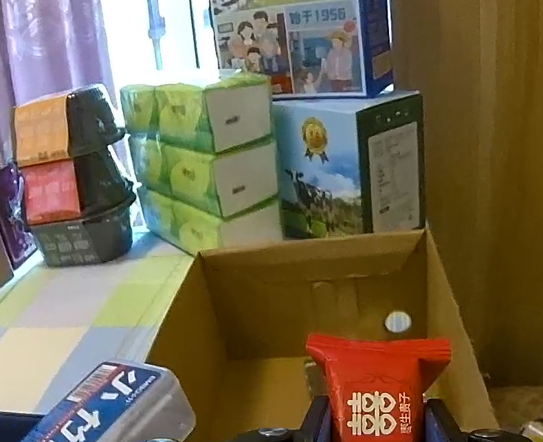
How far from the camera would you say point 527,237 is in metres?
0.790

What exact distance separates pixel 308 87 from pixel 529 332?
613mm

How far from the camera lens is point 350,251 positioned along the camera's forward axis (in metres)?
0.457

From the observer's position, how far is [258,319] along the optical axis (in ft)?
1.634

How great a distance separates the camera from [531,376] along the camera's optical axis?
90.7cm

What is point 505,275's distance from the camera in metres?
0.824

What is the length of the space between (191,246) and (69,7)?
121.9 cm

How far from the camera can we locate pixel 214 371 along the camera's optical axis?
47.0 centimetres

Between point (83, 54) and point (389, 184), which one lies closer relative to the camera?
point (389, 184)

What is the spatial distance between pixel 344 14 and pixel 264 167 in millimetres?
216

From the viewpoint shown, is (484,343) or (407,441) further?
(484,343)

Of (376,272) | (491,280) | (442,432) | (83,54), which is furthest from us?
(83,54)

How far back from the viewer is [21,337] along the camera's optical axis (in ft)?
2.093

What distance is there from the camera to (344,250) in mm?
457

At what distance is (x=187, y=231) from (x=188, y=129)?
16.0 centimetres

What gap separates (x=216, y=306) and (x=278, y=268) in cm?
7.7

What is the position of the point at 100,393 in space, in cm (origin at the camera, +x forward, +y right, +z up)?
(20.8, -7.7, -7.1)

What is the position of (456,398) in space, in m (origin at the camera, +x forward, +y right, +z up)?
(0.337, 0.130, -0.127)

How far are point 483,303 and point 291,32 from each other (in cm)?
56.9

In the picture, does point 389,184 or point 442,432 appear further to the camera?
point 389,184

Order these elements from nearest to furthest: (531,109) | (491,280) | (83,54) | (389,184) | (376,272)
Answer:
(376,272), (389,184), (531,109), (491,280), (83,54)

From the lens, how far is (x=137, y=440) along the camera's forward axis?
0.190 metres

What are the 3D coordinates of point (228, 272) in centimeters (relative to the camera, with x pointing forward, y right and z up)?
(47.9, -4.0, -4.7)
